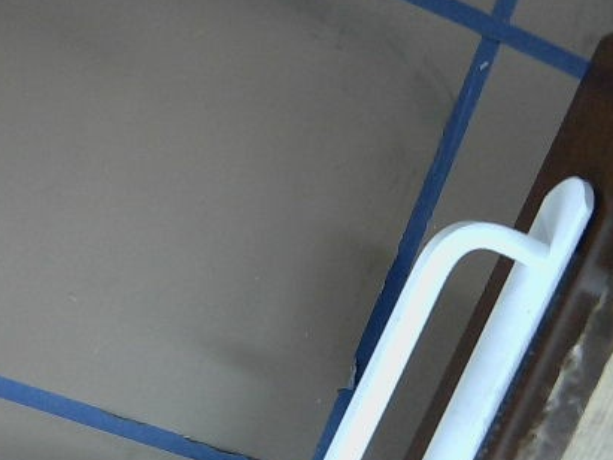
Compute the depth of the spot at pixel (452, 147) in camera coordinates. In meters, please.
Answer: It's about 0.338 meters away.
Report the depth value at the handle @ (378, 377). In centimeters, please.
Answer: It's about 19.3 centimeters away.
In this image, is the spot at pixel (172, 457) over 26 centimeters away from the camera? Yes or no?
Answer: yes
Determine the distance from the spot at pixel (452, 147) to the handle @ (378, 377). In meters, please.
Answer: That's roughly 0.174 meters.
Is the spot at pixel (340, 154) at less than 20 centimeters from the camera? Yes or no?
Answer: no
